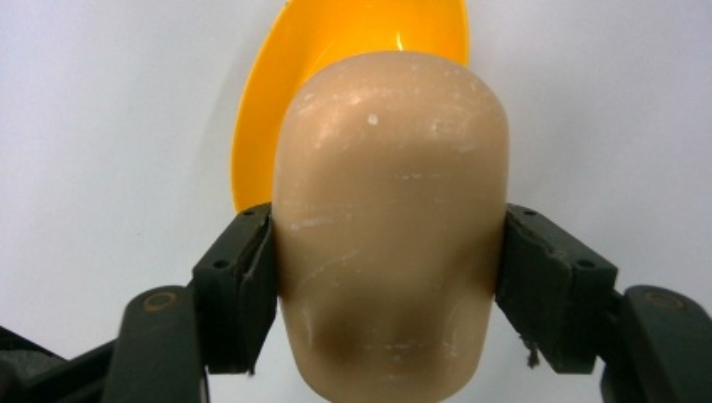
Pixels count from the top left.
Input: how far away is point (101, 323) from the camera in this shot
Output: Maybe 0.229 meters.
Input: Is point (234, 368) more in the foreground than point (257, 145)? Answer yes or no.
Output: yes
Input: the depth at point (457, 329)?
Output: About 0.088 meters from the camera.
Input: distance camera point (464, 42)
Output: Approximately 0.123 meters.
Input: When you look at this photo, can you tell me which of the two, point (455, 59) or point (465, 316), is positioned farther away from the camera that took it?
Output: That would be point (455, 59).
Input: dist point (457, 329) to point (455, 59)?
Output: They're about 0.090 meters apart.
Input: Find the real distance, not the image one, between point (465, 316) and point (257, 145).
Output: Estimated: 0.100 meters.
